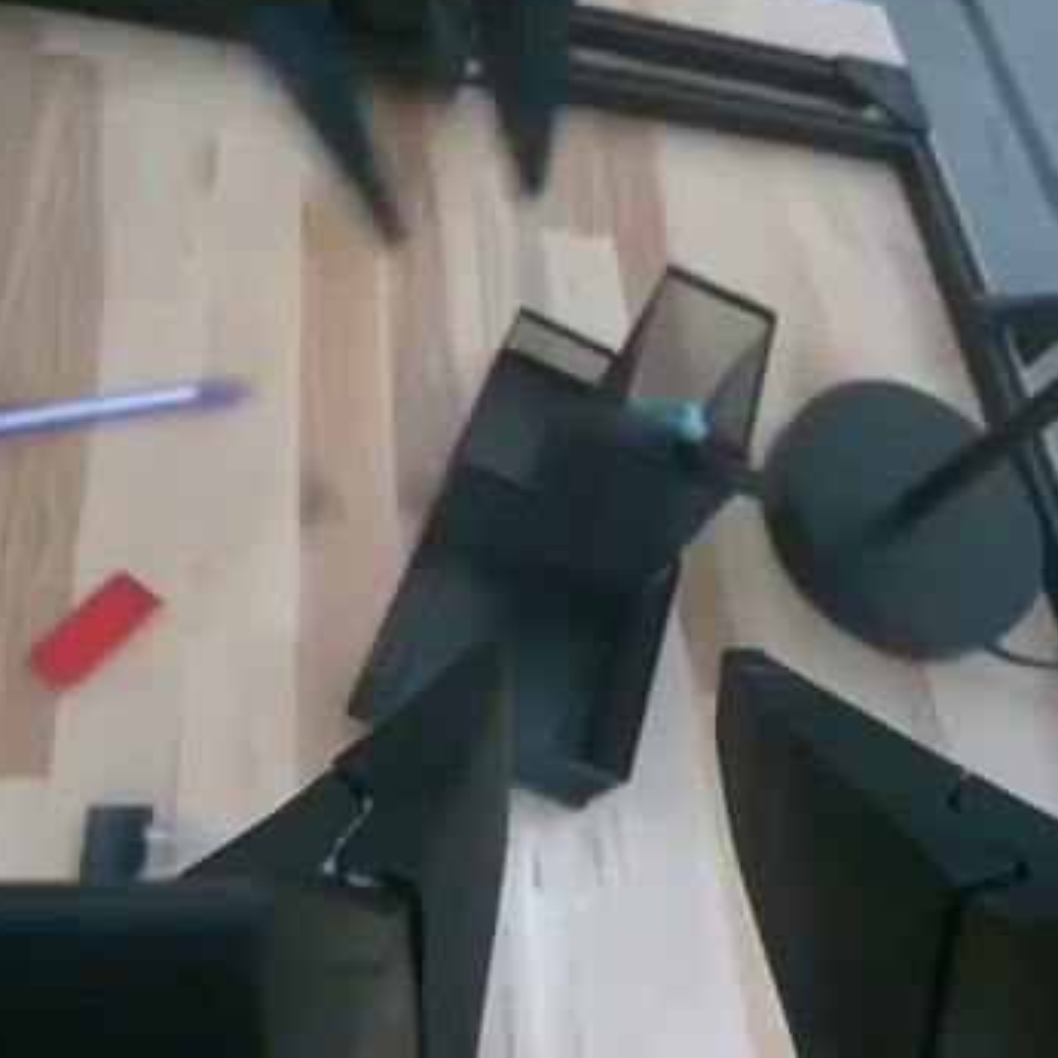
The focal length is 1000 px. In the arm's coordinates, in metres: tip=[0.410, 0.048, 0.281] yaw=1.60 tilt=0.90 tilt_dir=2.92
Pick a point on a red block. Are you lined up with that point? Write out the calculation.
Red block: at (123, 603)
Where the gripper would land, going straight down: (309, 937)
Gap right in the image ~ -0.085 m
Gap up in the image ~ 0.118 m
Image right, in the arm's axes = (cos(yaw), sin(yaw)) = (cos(1.60), sin(1.60)) = (-0.029, 1.000)
Image up, in the arm's axes = (-sin(yaw), cos(yaw)) = (-1.000, -0.029)
Move = gap right * image right + gap up * image up = -0.085 * (-0.029, 1.000) + 0.118 * (-1.000, -0.029) = (-0.116, -0.088) m
New position = tip + move = (0.410, 0.048) + (-0.116, -0.088) = (0.294, -0.040) m
Distance to move = sqrt((-0.116)**2 + (-0.088)**2) = 0.146 m
Lined up (within 0.02 m)? 0.146 >= 0.02, so no
